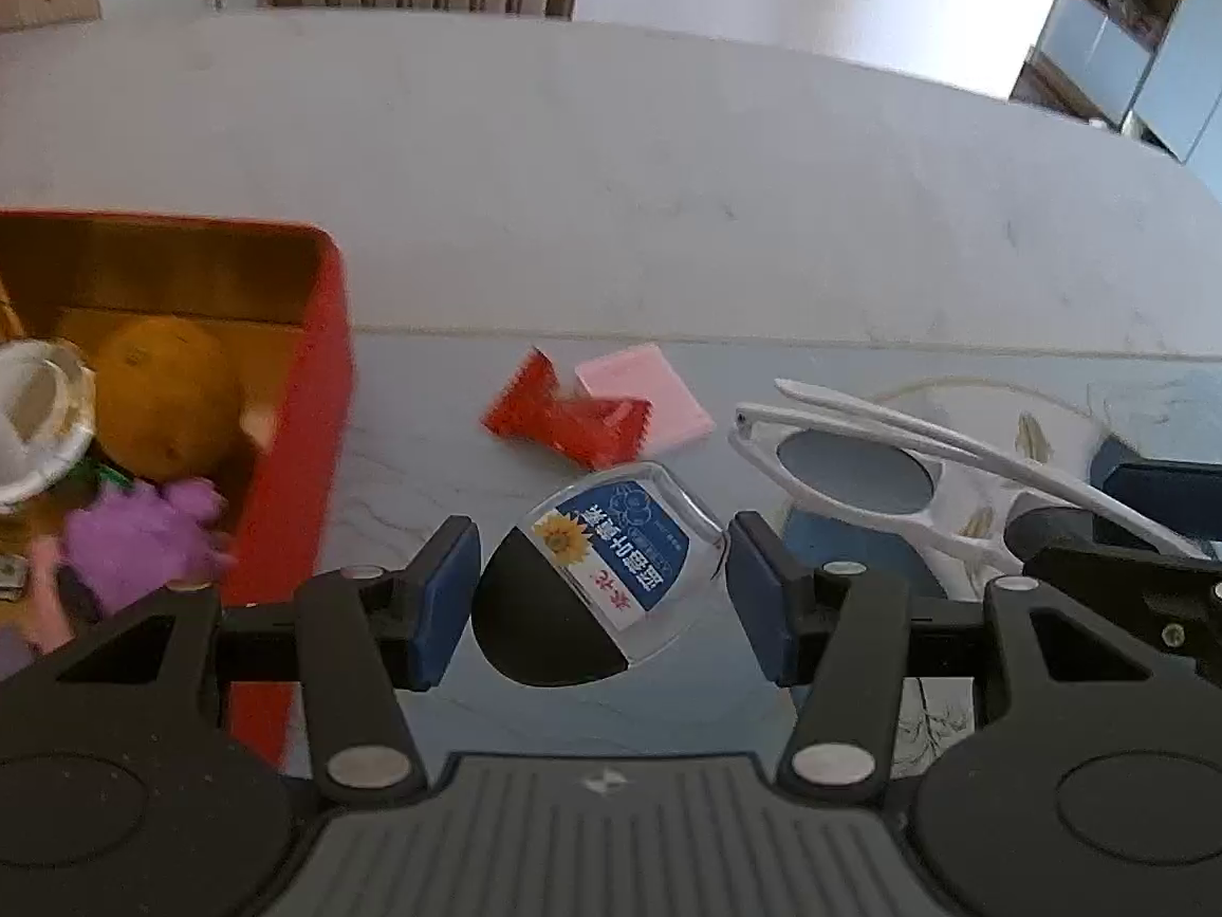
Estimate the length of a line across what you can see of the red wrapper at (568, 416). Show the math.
Physical size ≈ 5.3 cm
Endpoints: (505, 387), (639, 449)
Size in the image = √((639 − 505)² + (449 − 387)²) = 148 px
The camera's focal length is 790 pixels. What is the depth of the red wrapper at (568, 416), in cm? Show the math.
Distance from the camera = focal length × physical size / size in the image = 790 × 5.3 / 148 = 28.3 cm
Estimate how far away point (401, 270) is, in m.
0.339
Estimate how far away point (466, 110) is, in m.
0.435
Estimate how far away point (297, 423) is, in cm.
21.8
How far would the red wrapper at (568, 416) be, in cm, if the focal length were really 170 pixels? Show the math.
Distance from the camera = focal length × physical size / size in the image = 170 × 5.3 / 148 = 6.1 cm
